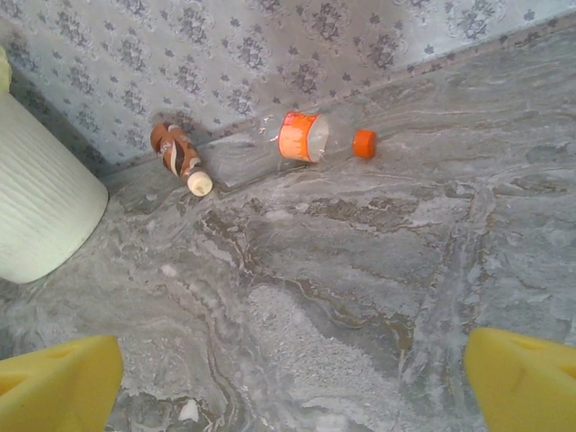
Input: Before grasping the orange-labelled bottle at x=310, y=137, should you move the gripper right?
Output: Yes.
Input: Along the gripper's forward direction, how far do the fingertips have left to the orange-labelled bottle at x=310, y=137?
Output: About 34.1 centimetres, forward only.
